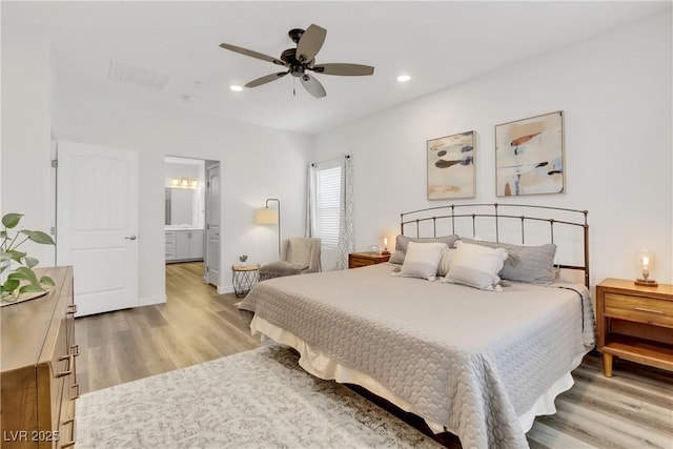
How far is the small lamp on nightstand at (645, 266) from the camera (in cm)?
252.3
